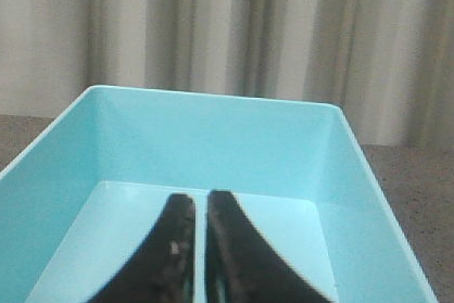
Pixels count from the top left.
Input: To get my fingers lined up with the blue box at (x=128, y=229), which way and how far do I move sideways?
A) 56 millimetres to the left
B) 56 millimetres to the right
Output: A
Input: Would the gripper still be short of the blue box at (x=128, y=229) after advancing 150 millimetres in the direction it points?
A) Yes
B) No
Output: A
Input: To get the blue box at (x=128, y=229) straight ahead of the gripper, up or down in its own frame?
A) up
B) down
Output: B
